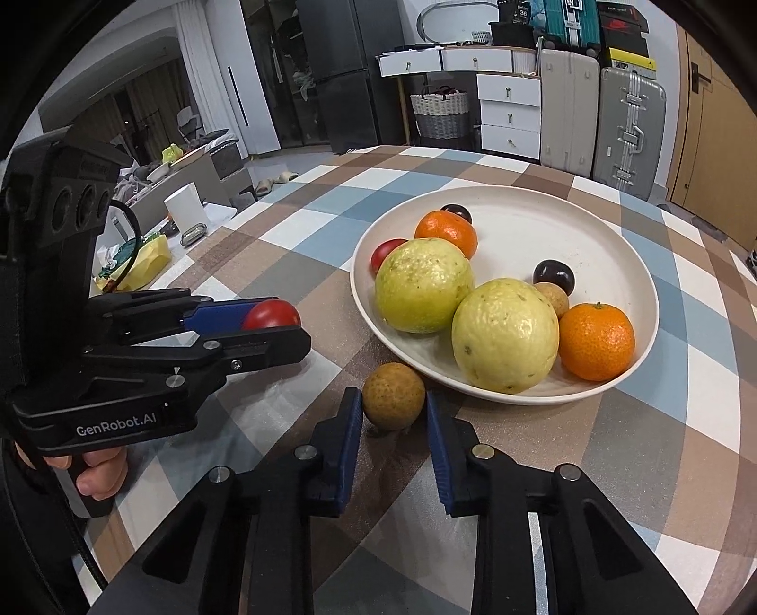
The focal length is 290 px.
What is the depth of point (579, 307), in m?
0.115
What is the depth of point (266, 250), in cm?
25.8
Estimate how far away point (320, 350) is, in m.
0.167
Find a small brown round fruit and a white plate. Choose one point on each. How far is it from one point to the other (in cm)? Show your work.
Small brown round fruit: pixel (392, 391), depth: about 11.2 cm
White plate: pixel (524, 227), depth: about 20.7 cm
Difference across the image: about 15.0 cm
Depth difference = 20.7 - 11.2 = 9.5 cm
Straight-line distance = sqrt(difference across the image^2 + depth difference^2) = sqrt(15.0^2 + 9.5^2) = 17.8 cm
